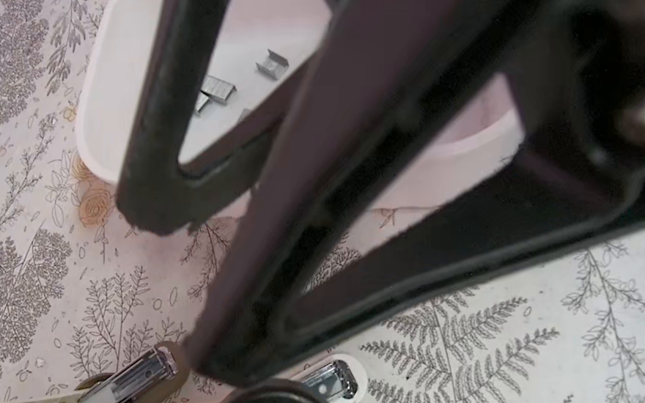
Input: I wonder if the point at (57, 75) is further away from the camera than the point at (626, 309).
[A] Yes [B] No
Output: A
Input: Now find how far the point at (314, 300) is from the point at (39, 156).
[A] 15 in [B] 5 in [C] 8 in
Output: A
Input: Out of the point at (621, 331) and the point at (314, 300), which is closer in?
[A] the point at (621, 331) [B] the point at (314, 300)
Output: B
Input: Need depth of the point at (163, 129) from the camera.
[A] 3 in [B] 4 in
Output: B
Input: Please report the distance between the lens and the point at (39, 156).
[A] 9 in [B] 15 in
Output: B
